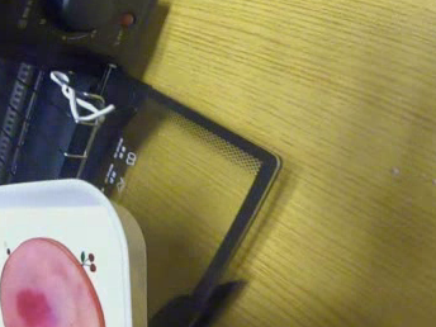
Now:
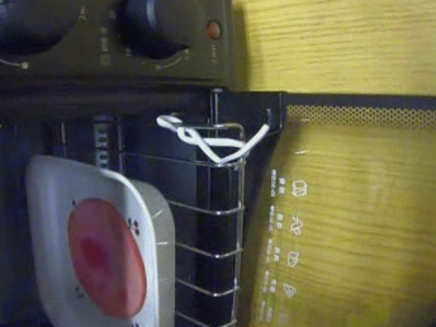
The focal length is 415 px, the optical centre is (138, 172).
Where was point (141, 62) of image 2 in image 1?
[50, 31]
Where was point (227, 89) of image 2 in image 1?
[120, 67]
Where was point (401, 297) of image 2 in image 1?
[178, 265]
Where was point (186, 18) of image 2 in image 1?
[96, 11]
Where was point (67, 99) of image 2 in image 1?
out of view
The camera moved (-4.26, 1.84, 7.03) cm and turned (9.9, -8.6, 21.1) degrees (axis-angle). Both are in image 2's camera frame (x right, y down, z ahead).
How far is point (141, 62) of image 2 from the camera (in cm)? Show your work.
In image 1: (50, 31)
Lens distortion: too large to triangulate
Depth by eye ~ 17.2 cm
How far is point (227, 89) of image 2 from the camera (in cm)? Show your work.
In image 1: (120, 67)
Lens distortion: too large to triangulate
Depth by eye ~ 21.1 cm
